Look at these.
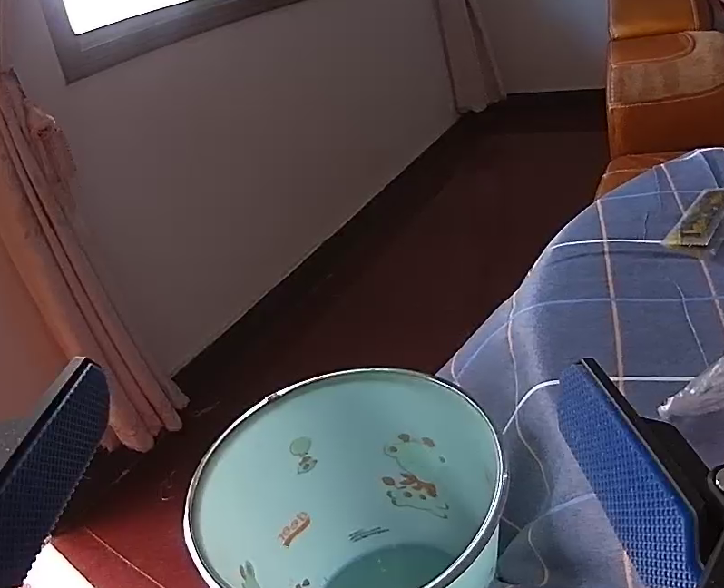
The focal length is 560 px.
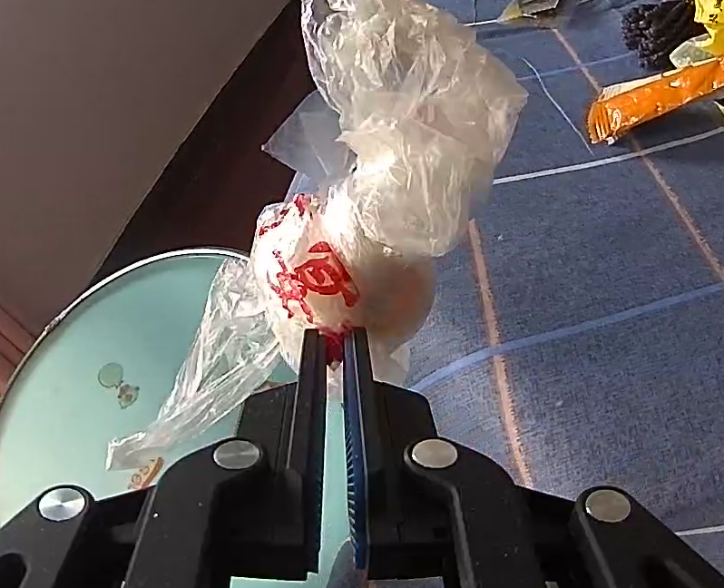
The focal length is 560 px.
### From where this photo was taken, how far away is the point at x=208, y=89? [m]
1.706 metres

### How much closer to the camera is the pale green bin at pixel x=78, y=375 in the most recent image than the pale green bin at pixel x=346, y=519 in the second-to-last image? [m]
0.174 metres

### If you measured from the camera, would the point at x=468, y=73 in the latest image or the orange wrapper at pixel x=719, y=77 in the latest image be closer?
the point at x=468, y=73 in the latest image

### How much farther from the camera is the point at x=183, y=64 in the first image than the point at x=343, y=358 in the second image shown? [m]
1.121 metres

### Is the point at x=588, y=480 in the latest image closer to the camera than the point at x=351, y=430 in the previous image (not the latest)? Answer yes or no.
yes

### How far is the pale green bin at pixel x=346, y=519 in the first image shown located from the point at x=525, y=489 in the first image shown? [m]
0.201 metres

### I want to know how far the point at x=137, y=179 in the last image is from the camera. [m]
1.416 metres

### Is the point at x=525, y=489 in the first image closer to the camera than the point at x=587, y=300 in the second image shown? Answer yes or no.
no

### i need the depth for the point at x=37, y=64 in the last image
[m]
1.082 metres

